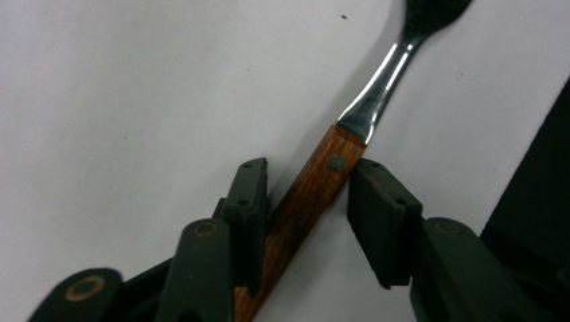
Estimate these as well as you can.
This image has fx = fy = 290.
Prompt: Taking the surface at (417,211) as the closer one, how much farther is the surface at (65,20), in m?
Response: The gap is 0.033 metres.

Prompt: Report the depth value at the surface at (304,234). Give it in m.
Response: Roughly 0.093 metres.

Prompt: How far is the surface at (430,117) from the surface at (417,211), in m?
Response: Roughly 0.051 metres in a straight line.

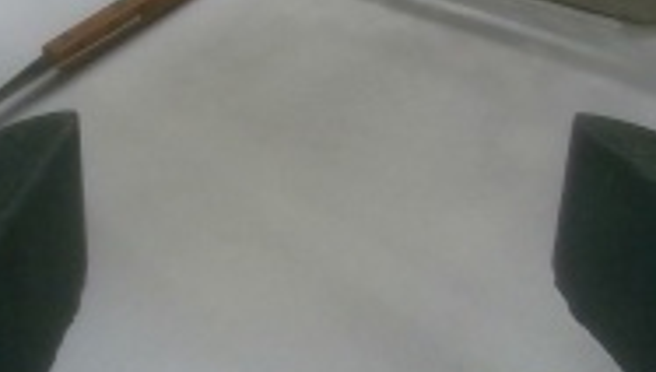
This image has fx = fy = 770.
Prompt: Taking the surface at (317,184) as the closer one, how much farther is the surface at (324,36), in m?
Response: The gap is 0.045 metres.

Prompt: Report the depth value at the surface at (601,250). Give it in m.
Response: Roughly 0.098 metres.

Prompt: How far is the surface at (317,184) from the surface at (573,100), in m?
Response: Roughly 0.083 metres in a straight line.

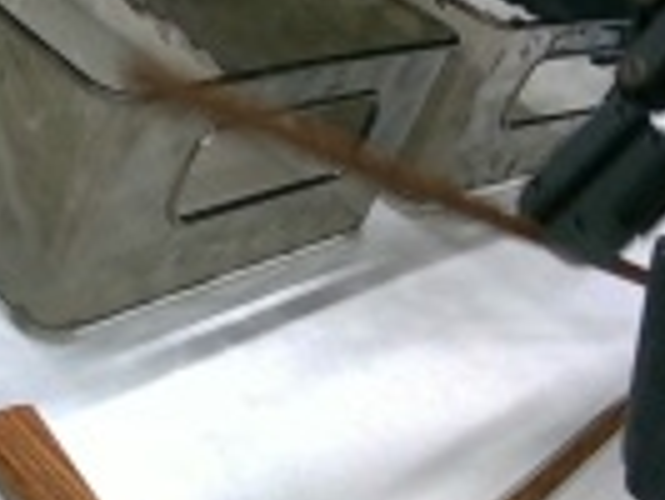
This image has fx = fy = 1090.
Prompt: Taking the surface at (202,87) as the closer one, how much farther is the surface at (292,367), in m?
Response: The gap is 0.051 metres.

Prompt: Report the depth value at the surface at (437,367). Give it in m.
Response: Roughly 0.342 metres.

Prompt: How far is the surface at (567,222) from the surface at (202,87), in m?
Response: Roughly 0.100 metres in a straight line.

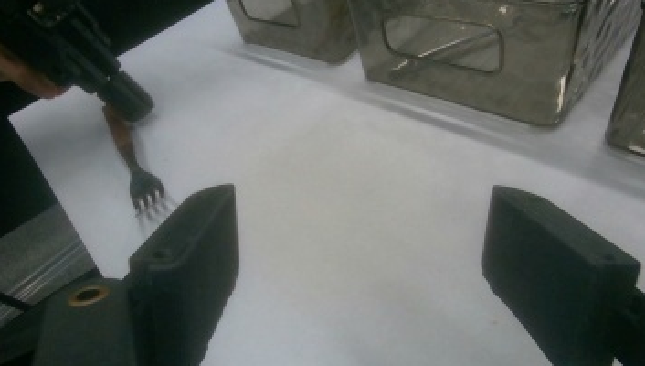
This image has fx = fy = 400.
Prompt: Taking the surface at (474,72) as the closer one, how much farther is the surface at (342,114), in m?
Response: The gap is 0.057 metres.

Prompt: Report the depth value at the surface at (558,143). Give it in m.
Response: Roughly 0.225 metres.

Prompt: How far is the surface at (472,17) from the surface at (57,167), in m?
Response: Roughly 0.352 metres in a straight line.

